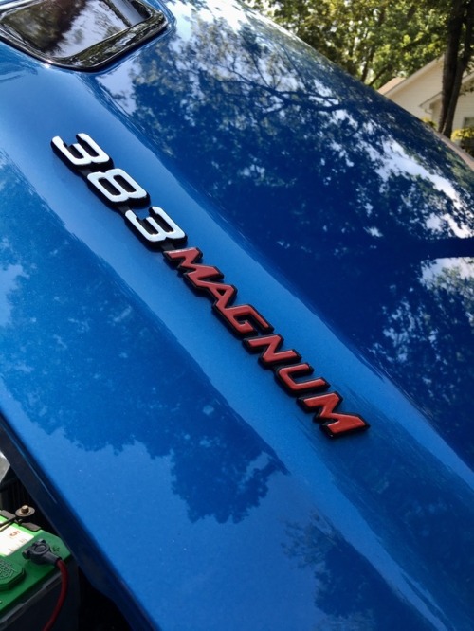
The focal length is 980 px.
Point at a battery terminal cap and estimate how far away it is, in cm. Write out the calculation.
Location: (41, 553)
Endpoints: (24, 549), (59, 559)
Size in the image = √((59 − 24)² + (559 − 549)²) = 36 px
Physical size ≈ 4.0 cm
Depth = focal length × physical size / size in the image = 980 × 4.0 / 36 = 108.9 cm
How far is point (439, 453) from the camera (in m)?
0.94
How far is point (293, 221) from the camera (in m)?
1.10
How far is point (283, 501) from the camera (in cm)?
88.3
